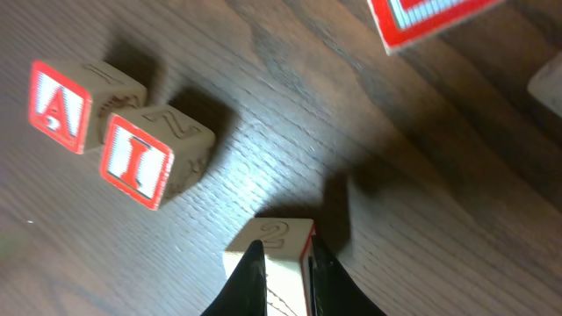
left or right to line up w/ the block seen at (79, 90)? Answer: left
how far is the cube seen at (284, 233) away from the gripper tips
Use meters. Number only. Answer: 0.019
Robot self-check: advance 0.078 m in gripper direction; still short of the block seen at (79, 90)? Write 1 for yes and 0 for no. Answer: 0
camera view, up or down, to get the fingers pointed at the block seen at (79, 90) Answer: up
